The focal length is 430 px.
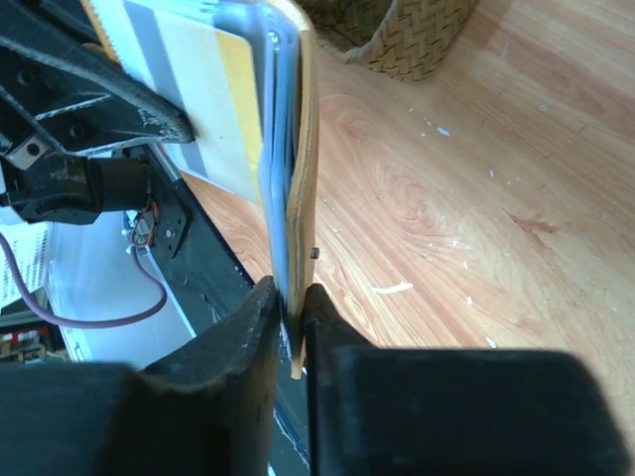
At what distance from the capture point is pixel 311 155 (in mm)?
109

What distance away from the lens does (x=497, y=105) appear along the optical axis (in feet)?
0.747

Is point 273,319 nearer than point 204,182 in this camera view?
Yes

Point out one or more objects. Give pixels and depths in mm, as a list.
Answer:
- card holder [300,189]: 110 mm

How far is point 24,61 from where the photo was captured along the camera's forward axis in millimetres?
178

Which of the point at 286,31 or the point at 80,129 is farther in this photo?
the point at 80,129

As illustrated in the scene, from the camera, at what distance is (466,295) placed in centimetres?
25.2

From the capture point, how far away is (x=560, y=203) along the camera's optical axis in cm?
21.3

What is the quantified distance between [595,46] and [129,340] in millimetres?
635

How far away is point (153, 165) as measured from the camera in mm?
492

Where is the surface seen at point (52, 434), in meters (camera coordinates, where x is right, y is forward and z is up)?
(-0.019, 0.030, -0.014)

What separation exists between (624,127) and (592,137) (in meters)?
0.012

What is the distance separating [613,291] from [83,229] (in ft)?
2.418

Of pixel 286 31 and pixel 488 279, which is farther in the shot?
pixel 488 279

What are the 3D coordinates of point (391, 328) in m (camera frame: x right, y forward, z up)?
(0.050, 0.294, -0.062)

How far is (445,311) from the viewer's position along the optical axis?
0.864 feet

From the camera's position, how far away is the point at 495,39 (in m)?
0.224

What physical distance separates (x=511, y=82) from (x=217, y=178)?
0.158 meters
